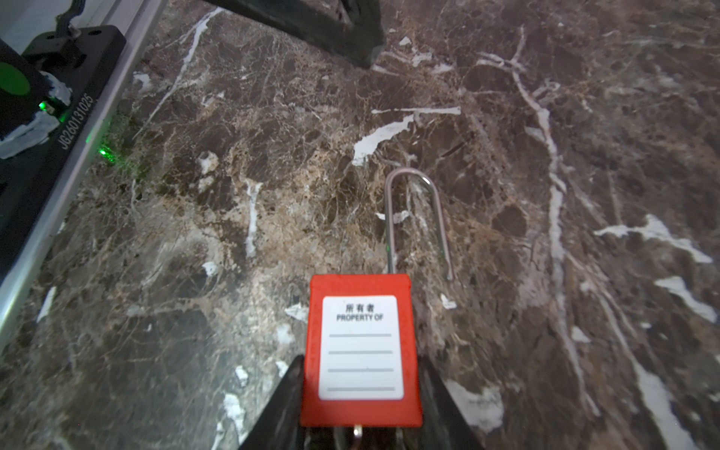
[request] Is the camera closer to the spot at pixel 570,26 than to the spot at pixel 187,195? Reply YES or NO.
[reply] NO
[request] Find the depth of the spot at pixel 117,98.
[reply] It's 7.2 inches away.
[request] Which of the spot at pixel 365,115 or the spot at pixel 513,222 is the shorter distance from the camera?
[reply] The spot at pixel 513,222 is closer to the camera.
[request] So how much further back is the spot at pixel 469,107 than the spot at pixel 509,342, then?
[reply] By about 2.2 inches.
